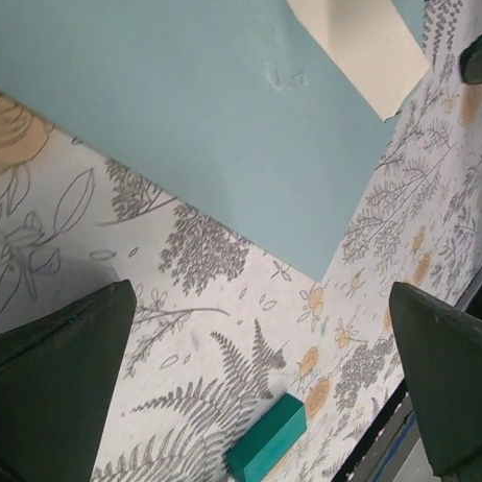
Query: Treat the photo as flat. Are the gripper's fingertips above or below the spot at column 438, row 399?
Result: The gripper's fingertips appear above the spot at column 438, row 399 in the photo.
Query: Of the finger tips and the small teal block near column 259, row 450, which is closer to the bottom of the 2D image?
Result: The small teal block near column 259, row 450 is closer to the bottom edge than the finger tips.
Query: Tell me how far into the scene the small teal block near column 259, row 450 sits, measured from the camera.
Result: I'd say 233 mm.
